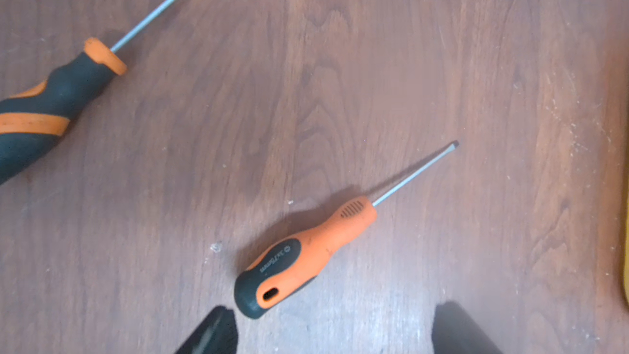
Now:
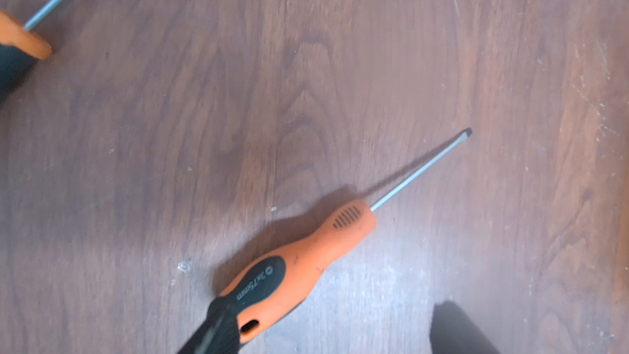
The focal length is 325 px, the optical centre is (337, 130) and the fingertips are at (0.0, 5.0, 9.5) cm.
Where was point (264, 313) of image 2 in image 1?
[283, 283]
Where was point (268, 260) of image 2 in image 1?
[286, 241]
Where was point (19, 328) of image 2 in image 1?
[81, 292]
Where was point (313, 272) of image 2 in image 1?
[324, 252]
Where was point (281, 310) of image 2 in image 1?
[297, 282]
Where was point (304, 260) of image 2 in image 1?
[316, 242]
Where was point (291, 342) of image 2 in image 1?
[302, 322]
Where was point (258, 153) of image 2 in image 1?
[279, 155]
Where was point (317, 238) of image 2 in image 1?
[327, 225]
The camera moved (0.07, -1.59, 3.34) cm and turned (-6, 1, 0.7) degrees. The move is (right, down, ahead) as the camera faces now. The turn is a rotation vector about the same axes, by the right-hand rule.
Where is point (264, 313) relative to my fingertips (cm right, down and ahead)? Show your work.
In image 1: (283, 283)
Lens distortion: small
Without the rotation = (283, 283) rotated by (6, -1, -0.7) degrees = (281, 244)
Shift in y = 244 - 313 = -69 px
Pixels from centre = 244 - 130 = 114 px
Depth = (focal length × move down - pixels from centre × move ahead) / shift = (325 × (-1.59) - 114 × 3.34) / (-69) = (-516.75 - 380.76) / (-69) = -897.51 / (-69) = 13.0 cm
Right of the camera ≈ -2.9 cm
Down from the camera ≈ 6.8 cm
From the fingertips = (right, down, depth) - fingertips = (-2.9, 6.8, 13.0) - (0.0, 5.0, 9.5) = (-2.9, 1.8, 3.5) cm
If I closed now, would that point be between the fingertips? no
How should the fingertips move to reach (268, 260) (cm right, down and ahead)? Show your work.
In image 1: (286, 241)
Lens distortion: small
Without the rotation = (286, 241) rotated by (6, -1, -0.7) degrees = (283, 205)
Shift in y = 205 - 260 = -55 px
Pixels from centre = 205 - 130 = 75 px
Depth = (focal length × move down - pixels from centre × move ahead) / shift = (325 × (-1.59) - 75 × 3.34) / (-55) = (-516.75 - 250.5) / (-55) = -767.25 / (-55) = 13.9 cm
Right of the camera ≈ -3.0 cm
Down from the camera ≈ 5.2 cm
From the fingertips = (right, down, depth) - fingertips = (-3.0, 5.2, 13.9) - (0.0, 5.0, 9.5) = (-3.0, 0.2, 4.4) cm
If I closed now, would that point be between the fingertips? no
